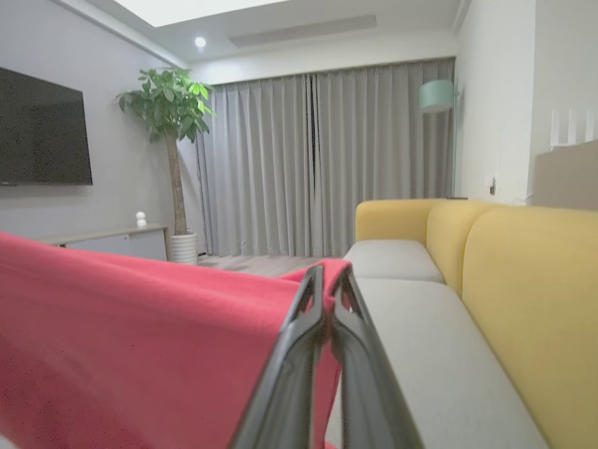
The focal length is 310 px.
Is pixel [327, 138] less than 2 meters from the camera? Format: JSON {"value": false}
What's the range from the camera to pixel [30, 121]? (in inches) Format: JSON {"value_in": 82.3}
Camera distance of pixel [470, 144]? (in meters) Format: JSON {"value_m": 2.372}
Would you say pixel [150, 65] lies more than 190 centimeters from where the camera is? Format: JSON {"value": true}
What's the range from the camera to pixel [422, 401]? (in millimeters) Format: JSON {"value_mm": 499}
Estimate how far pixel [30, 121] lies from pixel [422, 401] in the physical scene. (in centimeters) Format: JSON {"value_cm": 267.9}
